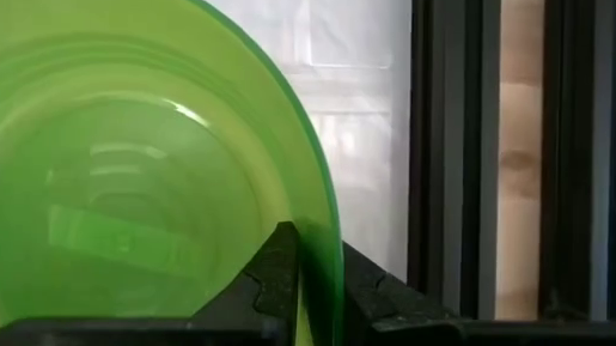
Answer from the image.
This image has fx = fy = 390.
In 3D, how far are the fingertips from the lime green bowl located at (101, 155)?
2.9 inches
